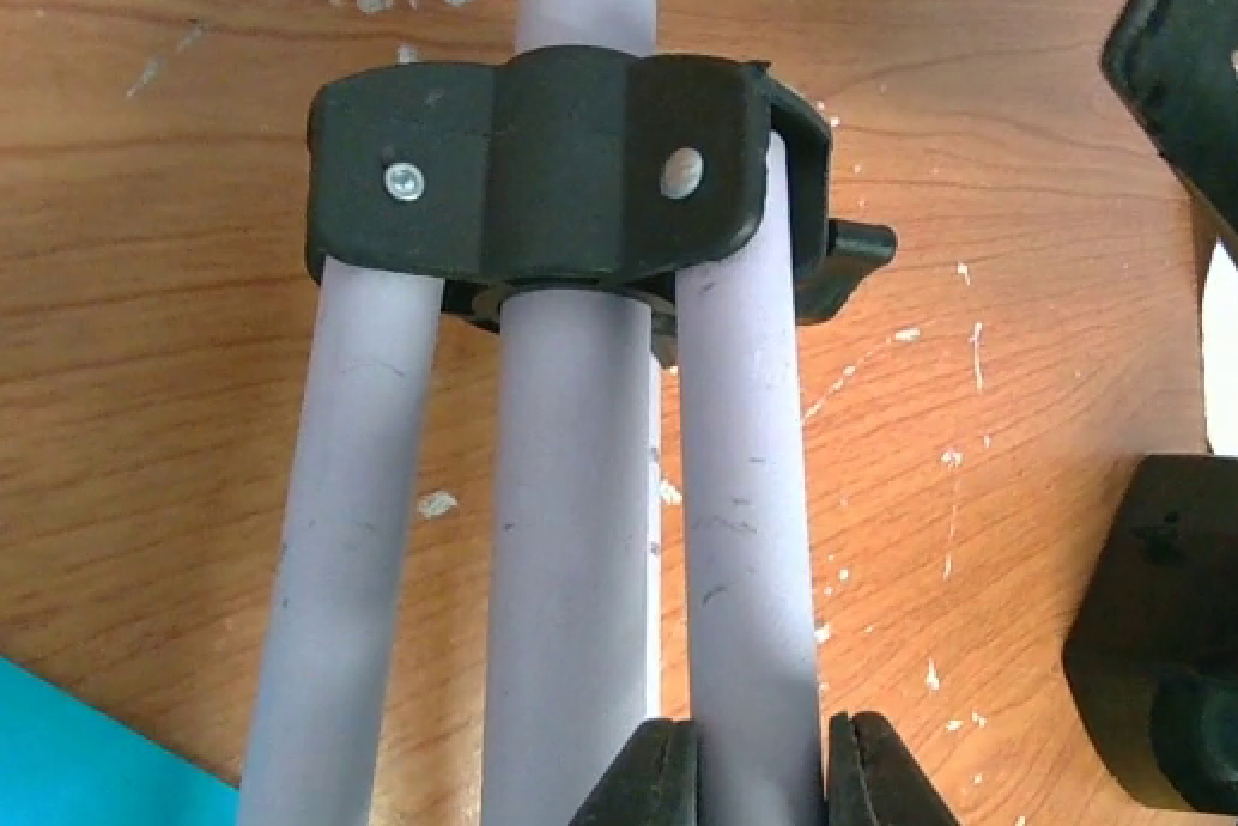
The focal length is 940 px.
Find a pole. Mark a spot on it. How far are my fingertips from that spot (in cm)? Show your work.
Where the fingertips would meet: pixel (762, 774), depth: about 9.5 cm
Pole: pixel (307, 786), depth: about 9.3 cm
Ahead = object depth - fingertip depth = 9.3 - 9.5 = -0.2 cm
Right of the fingertips: about -4.6 cm
Down from the fingertips: about 0.1 cm
Straight-line distance = sqrt(ahead^2 + right^2 + down^2) = sqrt((-0.2)^2 + (-4.6)^2 + 0.1^2) = 4.6 cm
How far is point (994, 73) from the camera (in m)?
0.282
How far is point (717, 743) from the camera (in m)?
0.083
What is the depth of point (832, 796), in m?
0.075
